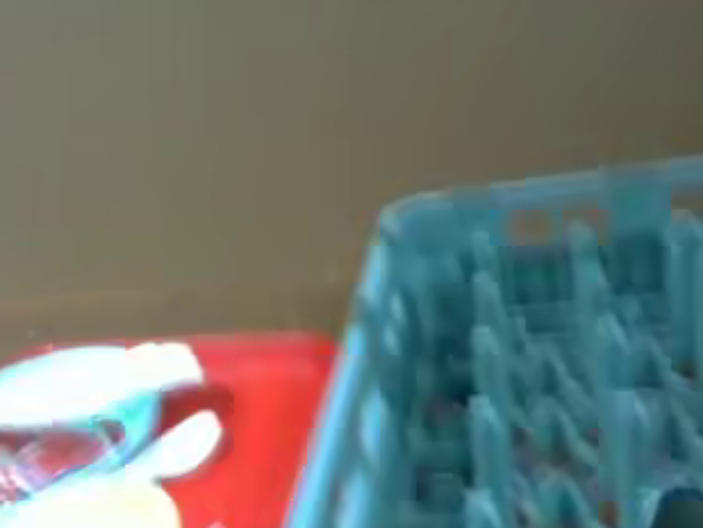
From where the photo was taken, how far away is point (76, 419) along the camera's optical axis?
0.445 meters

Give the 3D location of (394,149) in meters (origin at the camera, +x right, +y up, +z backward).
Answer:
(0.034, 0.093, -0.602)

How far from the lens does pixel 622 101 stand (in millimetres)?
556

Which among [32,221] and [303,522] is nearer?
[303,522]

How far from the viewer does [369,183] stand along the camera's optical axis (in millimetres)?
618

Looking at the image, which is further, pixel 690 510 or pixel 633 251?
pixel 633 251

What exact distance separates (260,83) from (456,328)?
0.861 ft

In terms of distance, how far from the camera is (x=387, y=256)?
42.6 centimetres

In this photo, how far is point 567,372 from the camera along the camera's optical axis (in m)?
0.415

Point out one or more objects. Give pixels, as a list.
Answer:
- rack (672, 392)

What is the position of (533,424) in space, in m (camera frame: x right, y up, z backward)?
(0.090, -0.080, -0.376)

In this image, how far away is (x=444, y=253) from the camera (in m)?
0.473

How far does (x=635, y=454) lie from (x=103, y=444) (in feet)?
0.975

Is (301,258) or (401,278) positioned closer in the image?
(401,278)

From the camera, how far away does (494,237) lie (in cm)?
47.2

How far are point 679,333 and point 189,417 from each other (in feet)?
0.985

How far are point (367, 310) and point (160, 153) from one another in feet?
1.142

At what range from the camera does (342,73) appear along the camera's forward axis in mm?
583
